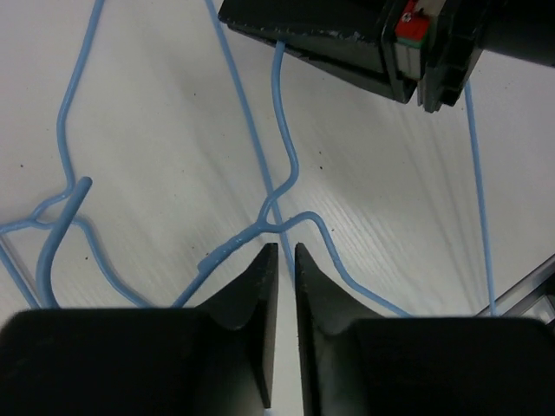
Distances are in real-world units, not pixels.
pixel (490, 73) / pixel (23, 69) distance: 31.8 centimetres
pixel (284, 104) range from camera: 22.7 centimetres
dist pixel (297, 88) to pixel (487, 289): 20.7 centimetres
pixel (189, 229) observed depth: 21.6 centimetres
